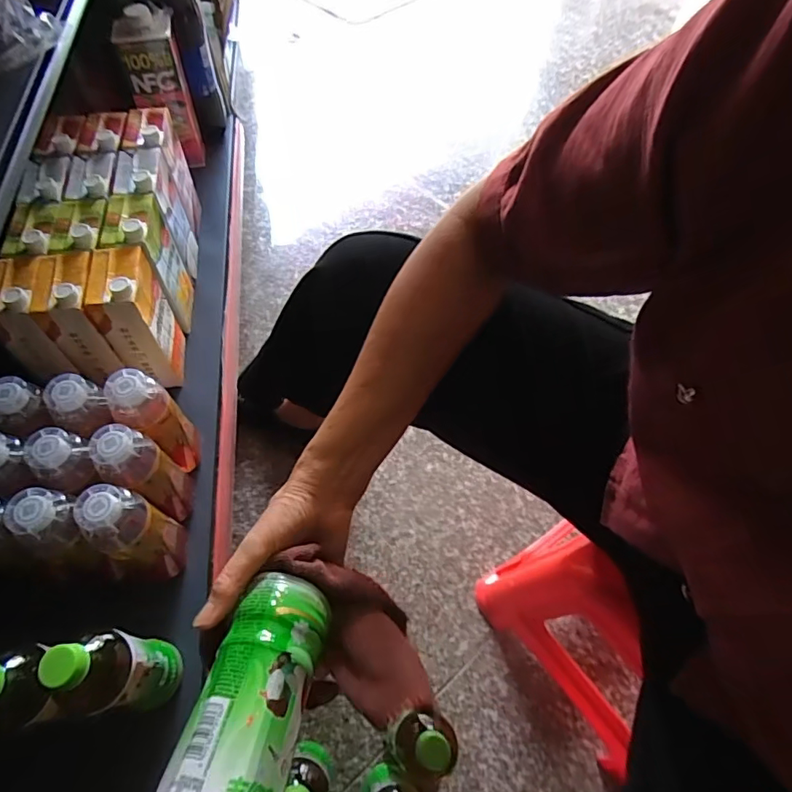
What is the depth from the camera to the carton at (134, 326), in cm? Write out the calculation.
Edges: (98, 249), (168, 387)
Real size across the line of sight ≈ 21.5 cm
Apparent size = √((168 − 98)² + (387 − 249)²) = 155 px
Focal length ≈ 500 px
Depth = focal length × real size / apparent size = 500 × 21.5 / 155 = 69.4 cm
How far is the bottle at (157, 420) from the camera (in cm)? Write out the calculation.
Edges: (103, 385), (200, 454)
Real size across the line of sight ≈ 14.7 cm
Apparent size = √((200 − 103)² + (454 − 385)²) = 119 px
Depth = focal length × real size / apparent size = 500 × 14.7 / 119 = 61.8 cm
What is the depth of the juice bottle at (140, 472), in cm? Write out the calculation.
Edges: (89, 440), (192, 496)
Real size across the line of sight ≈ 13.9 cm
Apparent size = √((192 − 89)² + (496 − 440)²) = 117 px
Depth = focal length × real size / apparent size = 500 × 13.9 / 117 = 59.4 cm
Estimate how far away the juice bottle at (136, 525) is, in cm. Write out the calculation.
Edges: (77, 498), (180, 572)
Real size across the line of sight ≈ 14.0 cm
Apparent size = √((180 − 77)² + (572 − 498)²) = 127 px
Depth = focal length × real size / apparent size = 500 × 14.0 / 127 = 55.1 cm
